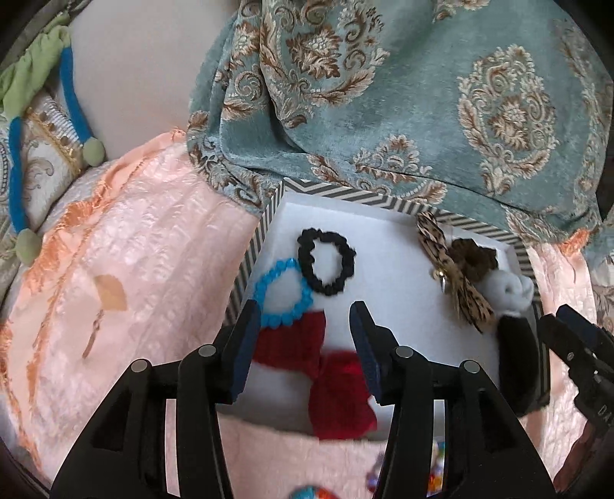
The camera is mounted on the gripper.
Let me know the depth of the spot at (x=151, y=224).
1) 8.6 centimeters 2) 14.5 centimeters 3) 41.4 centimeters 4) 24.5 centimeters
4)
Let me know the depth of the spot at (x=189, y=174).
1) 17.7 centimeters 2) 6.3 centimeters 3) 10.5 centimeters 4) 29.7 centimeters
4)
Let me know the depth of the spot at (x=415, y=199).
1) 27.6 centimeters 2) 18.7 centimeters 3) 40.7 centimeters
1)
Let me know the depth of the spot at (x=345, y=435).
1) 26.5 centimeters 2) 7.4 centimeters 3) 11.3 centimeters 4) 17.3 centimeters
3)
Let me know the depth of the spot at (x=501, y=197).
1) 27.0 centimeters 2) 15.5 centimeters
1)
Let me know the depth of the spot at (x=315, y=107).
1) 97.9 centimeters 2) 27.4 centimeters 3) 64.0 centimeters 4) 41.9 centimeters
2)
